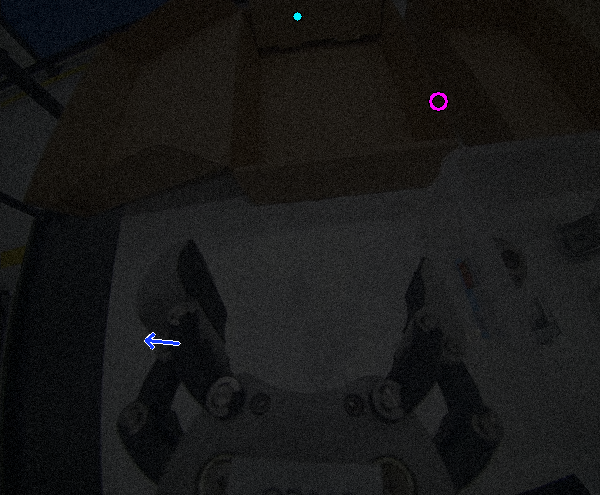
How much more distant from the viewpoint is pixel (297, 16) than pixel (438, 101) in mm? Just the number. 93
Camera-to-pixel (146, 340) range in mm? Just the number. 239
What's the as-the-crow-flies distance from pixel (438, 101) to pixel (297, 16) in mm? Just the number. 261
